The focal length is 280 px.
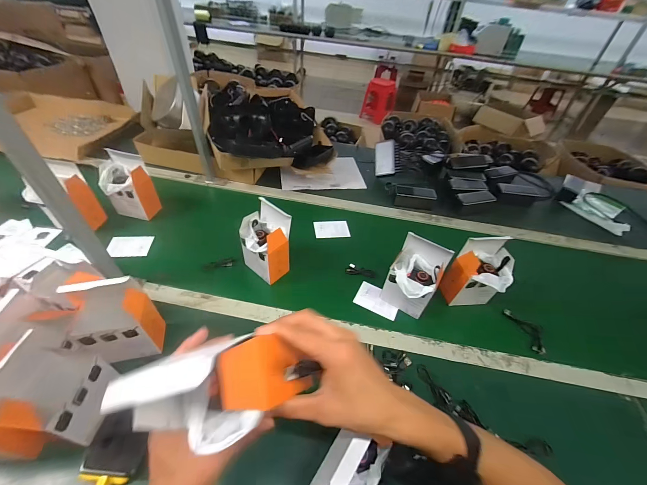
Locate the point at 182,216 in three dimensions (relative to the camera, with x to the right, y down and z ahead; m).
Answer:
(-0.435, -0.082, 0.860)

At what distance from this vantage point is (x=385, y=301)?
0.649m

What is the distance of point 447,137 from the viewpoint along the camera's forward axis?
2232 millimetres

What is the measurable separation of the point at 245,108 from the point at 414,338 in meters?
0.849

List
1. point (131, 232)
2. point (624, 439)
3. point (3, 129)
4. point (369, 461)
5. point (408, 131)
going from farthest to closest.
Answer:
point (408, 131) > point (131, 232) > point (624, 439) > point (3, 129) > point (369, 461)

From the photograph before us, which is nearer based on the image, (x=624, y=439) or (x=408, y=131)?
(x=624, y=439)

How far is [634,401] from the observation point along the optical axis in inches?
20.40

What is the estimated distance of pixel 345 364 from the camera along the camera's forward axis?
260 millimetres

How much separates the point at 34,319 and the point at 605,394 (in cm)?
97.8

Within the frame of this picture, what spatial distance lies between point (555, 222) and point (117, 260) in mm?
1508

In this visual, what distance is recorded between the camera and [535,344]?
1.932ft

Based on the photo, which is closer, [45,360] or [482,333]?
[45,360]

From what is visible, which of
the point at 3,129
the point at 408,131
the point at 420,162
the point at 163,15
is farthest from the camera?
the point at 408,131

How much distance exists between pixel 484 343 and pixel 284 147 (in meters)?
0.762

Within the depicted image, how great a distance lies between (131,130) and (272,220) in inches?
33.53

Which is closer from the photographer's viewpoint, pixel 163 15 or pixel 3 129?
pixel 3 129

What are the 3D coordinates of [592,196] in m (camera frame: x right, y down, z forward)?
(0.968, -0.166, 1.000)

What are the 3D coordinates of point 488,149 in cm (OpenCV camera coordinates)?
(112.8, -63.5, 190.0)

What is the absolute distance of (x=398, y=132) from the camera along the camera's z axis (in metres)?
1.946

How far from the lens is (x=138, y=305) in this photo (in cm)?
46.0

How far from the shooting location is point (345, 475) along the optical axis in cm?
28.9

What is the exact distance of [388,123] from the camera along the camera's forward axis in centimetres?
197.6

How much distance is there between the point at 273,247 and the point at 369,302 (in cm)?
25.6
